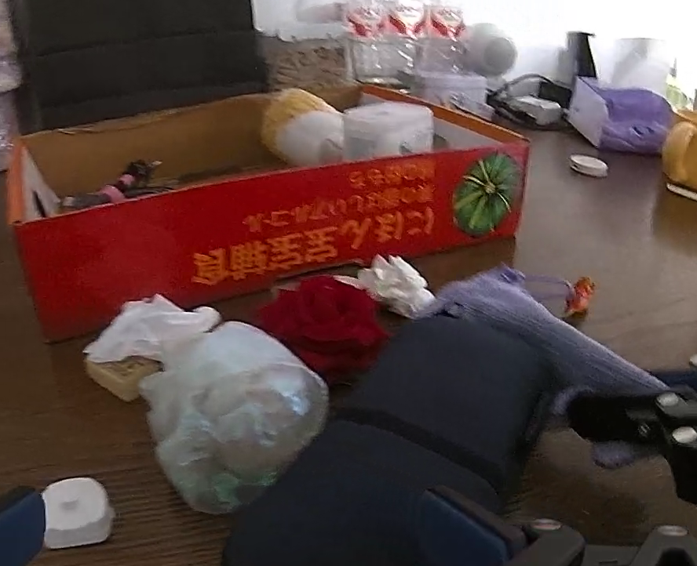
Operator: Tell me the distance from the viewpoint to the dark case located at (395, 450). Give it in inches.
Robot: 6.9 in
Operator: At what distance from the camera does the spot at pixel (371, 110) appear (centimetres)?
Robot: 38.6 cm
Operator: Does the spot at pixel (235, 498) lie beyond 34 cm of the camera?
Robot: no
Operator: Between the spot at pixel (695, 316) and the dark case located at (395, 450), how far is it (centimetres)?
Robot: 26.5 cm
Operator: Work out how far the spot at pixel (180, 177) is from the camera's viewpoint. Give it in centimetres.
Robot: 50.2 cm
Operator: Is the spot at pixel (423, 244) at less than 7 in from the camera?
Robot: no
